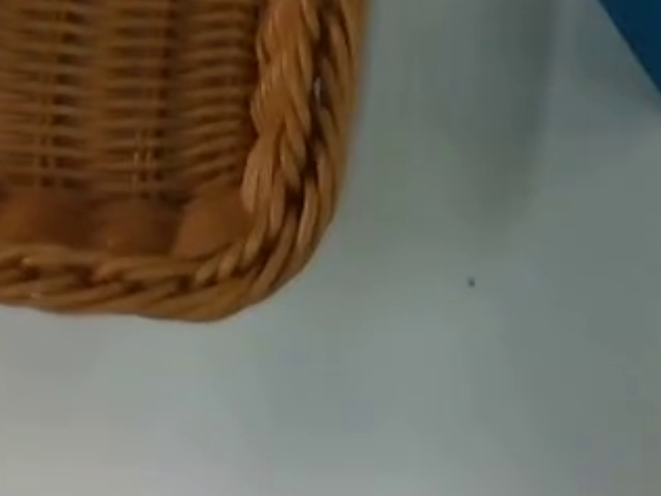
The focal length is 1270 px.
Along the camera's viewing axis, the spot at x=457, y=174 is 345 mm out.
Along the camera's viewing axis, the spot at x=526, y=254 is 340 mm out.
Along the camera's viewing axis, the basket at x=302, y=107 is 285 mm out.
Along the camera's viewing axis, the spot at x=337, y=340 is 340 mm out.
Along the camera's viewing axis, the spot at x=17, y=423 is 342 mm out.
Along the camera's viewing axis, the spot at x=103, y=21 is 346 mm out.
